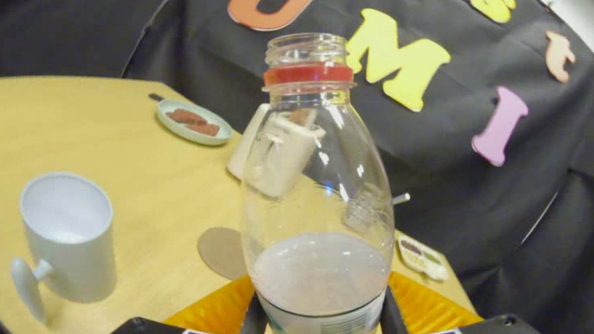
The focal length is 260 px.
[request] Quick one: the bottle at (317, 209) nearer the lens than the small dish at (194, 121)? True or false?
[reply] true
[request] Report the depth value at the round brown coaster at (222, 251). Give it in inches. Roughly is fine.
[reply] approx. 12 in
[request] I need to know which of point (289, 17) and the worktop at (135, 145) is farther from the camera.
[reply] point (289, 17)
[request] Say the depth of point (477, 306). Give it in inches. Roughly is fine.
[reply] approx. 29 in
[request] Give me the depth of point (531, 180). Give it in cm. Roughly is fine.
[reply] approx. 69 cm
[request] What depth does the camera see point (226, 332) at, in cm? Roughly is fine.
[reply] approx. 8 cm
